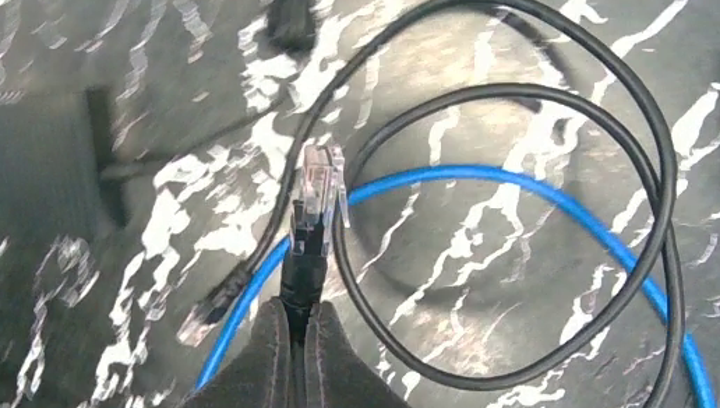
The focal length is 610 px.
Prompt: what's the real distance pixel (631, 236) to pixel (390, 236)
Use m.
Response: 0.107

Prompt: What's the distance between pixel (532, 159) and pixel (110, 341), in m?
Response: 0.222

Prompt: Need depth of pixel (532, 159) from the camera. Use m.
Response: 0.274

Prompt: Please tell me the depth of pixel (110, 341) as seen from the camera. Use m.
Response: 0.296

